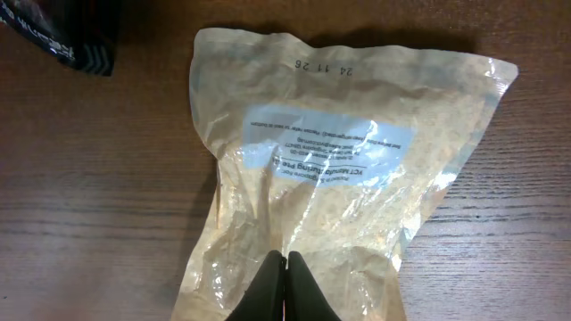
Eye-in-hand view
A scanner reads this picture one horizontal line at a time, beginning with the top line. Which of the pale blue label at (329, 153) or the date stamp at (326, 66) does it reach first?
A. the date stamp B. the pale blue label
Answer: A
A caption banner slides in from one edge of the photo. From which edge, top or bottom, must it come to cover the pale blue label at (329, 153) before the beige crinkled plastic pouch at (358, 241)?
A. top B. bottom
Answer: A
